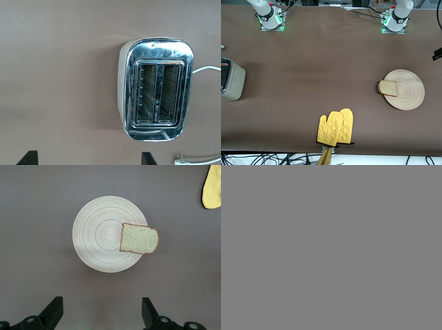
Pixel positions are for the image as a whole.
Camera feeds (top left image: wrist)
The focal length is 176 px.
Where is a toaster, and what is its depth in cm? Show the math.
Location: (158, 92)
Edge pixels: (153, 141), (156, 37)
Size in the image = sqrt((156 - 153)^2 + (141 - 37)^2) = 104 px
Actual size: about 24.5 cm
Depth = focal length * actual size / size in the image = 176 * 24.5 / 104 = 41.5 cm
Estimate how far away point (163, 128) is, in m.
0.423
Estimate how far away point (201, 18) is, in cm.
53.1
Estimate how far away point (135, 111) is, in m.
0.416
